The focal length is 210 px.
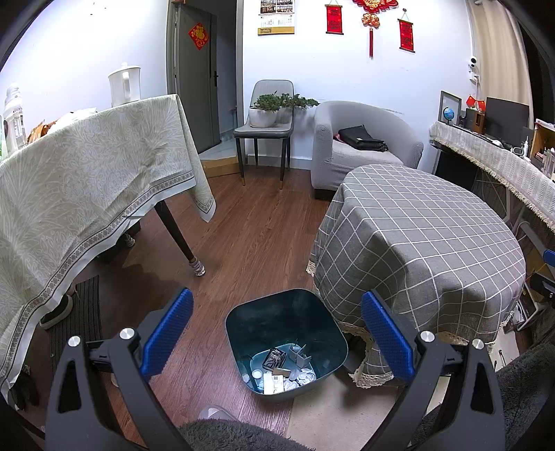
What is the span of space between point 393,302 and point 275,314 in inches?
13.09

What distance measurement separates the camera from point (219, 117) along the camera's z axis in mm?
2694

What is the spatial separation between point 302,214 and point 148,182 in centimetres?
94.3

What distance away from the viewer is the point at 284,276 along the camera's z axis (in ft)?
2.934

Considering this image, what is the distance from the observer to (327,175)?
4.164ft

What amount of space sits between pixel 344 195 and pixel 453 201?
0.309m

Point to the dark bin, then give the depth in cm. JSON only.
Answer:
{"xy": [240, 330], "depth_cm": 49.8}

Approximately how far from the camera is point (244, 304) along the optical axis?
1.500 feet

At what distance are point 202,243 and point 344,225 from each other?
0.879m

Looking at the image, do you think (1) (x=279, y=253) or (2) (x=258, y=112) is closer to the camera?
(1) (x=279, y=253)

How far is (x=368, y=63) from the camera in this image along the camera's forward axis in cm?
122.0

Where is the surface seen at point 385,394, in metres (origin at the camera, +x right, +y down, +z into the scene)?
(0.347, 0.522, 0.454)

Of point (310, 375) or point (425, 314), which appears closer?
point (425, 314)

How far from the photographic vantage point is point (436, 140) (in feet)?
4.316

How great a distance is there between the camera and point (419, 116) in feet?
4.415

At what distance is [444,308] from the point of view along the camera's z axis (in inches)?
8.49

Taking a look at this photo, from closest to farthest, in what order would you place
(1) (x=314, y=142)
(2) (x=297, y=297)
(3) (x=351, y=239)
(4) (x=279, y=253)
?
(3) (x=351, y=239), (2) (x=297, y=297), (4) (x=279, y=253), (1) (x=314, y=142)

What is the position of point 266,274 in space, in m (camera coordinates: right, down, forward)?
(-0.037, 0.192, 0.907)
